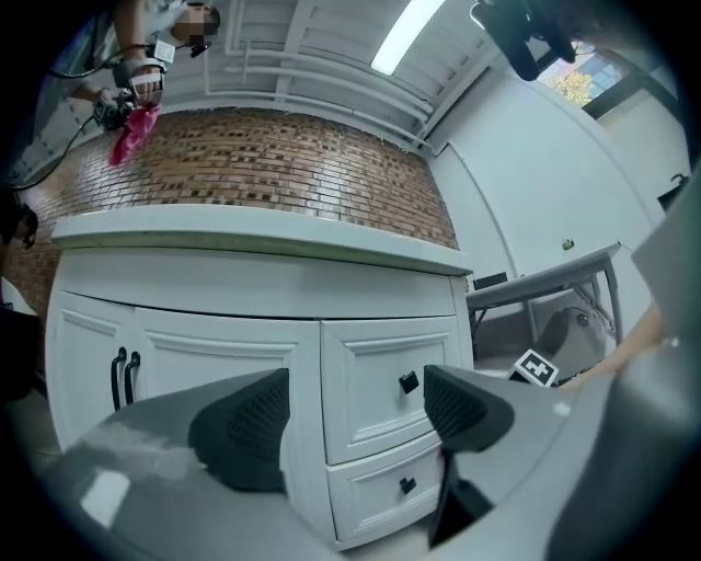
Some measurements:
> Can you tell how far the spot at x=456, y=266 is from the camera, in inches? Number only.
12.6
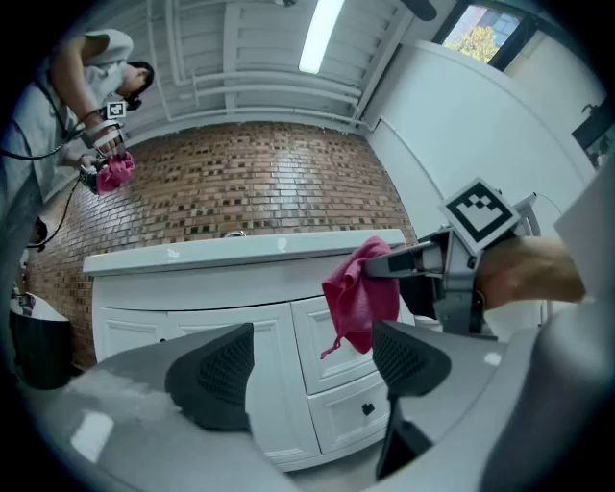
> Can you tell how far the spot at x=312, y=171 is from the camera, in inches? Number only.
43.7
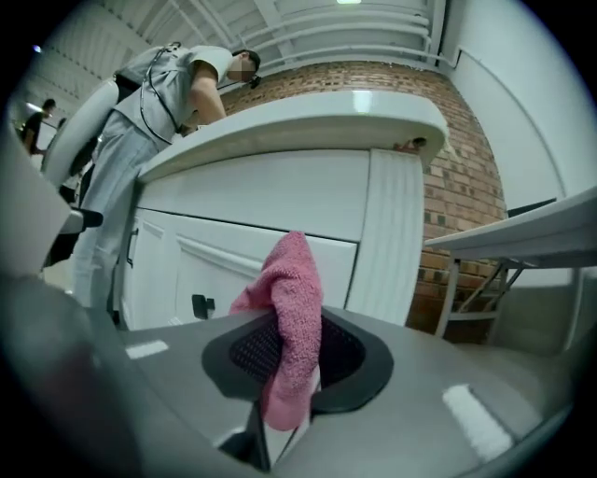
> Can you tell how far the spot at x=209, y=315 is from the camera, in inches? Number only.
6.0
